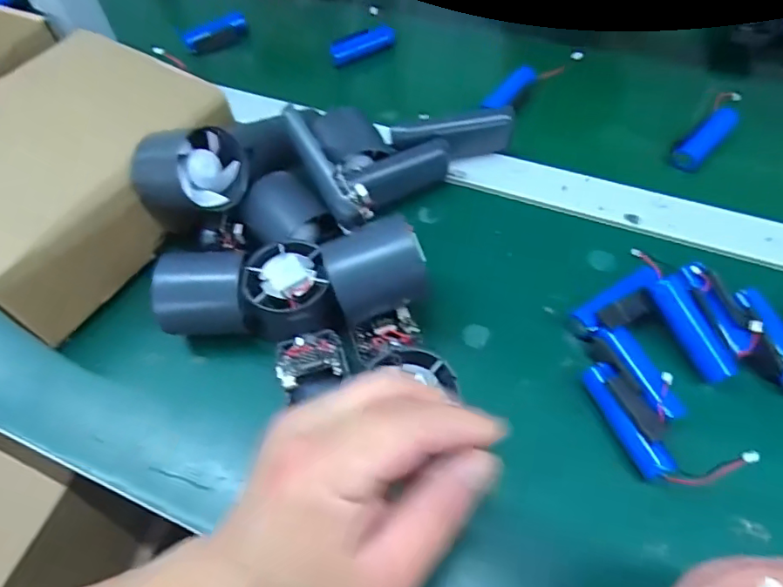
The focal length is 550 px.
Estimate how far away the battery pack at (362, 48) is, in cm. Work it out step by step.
Edges: (330, 56), (395, 32)
Physical size ≈ 6.9 cm
Size in the image = √((395 − 330)² + (56 − 32)²) = 69 px
Distance from the camera = focal length × physical size / size in the image = 550 × 6.9 / 69 = 55.0 cm
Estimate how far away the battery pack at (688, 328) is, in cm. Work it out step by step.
Edges: (661, 278), (726, 379)
Physical size ≈ 7.2 cm
Size in the image = √((726 − 661)² + (379 − 278)²) = 120 px
Distance from the camera = focal length × physical size / size in the image = 550 × 7.2 / 120 = 33.0 cm
